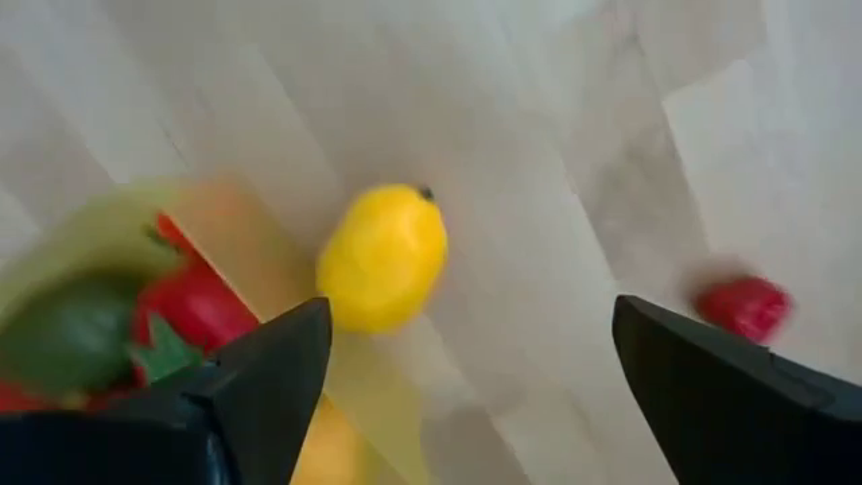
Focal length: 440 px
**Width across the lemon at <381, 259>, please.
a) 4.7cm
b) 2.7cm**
a) 4.7cm

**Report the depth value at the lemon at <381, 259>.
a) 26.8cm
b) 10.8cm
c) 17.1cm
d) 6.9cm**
c) 17.1cm

